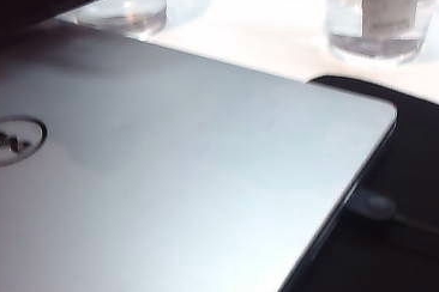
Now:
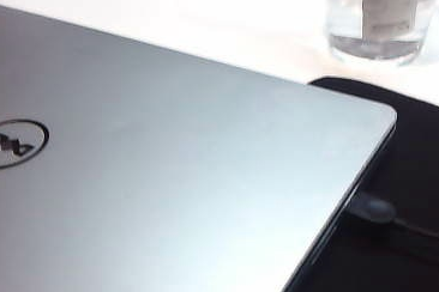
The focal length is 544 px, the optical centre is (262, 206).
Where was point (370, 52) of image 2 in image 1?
[369, 50]
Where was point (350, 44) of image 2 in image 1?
[350, 43]
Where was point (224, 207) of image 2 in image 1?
[223, 204]
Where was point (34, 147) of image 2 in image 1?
[32, 145]
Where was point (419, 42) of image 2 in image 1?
[419, 41]
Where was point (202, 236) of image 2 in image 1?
[200, 232]
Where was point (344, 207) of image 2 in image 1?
[344, 203]
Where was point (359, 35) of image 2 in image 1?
[359, 34]
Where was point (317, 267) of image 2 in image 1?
[316, 264]
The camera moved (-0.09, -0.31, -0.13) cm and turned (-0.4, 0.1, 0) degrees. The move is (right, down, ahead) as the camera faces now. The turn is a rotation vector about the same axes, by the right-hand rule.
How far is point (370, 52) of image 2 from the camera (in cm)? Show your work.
Match in image 1: (369, 50)
Lens distortion: small
With the camera's turn undone = (369, 50) rotated by (0.4, -0.1, 0) degrees = (368, 46)
Parallax in y = 46 − 52 = -6 px, too small to triangulate
Estimated depth ≈ 34.9 cm
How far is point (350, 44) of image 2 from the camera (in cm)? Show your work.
Match in image 1: (350, 43)
Lens distortion: small
With the camera's turn undone = (350, 43) rotated by (0.4, -0.1, 0) degrees = (349, 39)
Parallax in y = 39 − 44 = -5 px, too small to triangulate
Estimated depth ≈ 35.0 cm
